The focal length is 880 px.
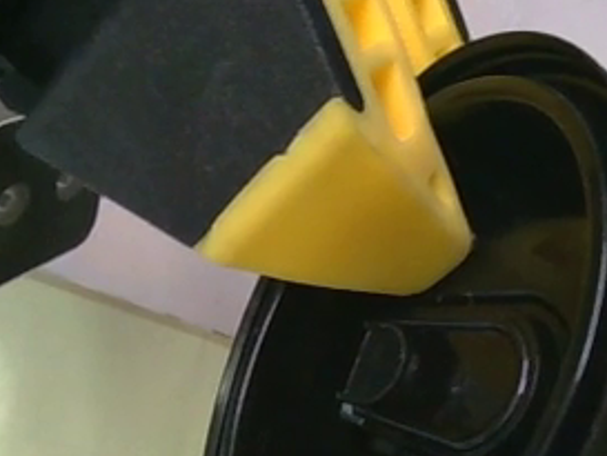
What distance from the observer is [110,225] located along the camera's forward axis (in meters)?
0.649

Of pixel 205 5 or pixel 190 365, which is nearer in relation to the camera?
pixel 205 5

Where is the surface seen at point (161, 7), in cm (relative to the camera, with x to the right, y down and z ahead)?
(-1.9, -2.9, 11.8)

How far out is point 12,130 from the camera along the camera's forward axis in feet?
0.584

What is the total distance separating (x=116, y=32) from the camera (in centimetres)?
12.3

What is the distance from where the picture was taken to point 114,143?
0.130 metres

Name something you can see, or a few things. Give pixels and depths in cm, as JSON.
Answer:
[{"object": "lid", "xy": [450, 381], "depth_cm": 12.9}]

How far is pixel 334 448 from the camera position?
141 millimetres

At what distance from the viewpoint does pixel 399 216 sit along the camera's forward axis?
12.4cm

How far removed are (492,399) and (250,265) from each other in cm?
4.0

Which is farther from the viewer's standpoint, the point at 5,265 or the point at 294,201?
the point at 5,265

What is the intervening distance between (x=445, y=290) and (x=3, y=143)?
95 mm

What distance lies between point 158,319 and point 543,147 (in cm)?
23.5

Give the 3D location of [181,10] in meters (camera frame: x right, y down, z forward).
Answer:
(-0.016, -0.029, 0.117)

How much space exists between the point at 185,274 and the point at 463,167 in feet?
1.486

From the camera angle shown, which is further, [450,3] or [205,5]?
[450,3]

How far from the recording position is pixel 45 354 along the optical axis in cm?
29.9

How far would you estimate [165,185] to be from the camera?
5.07 inches
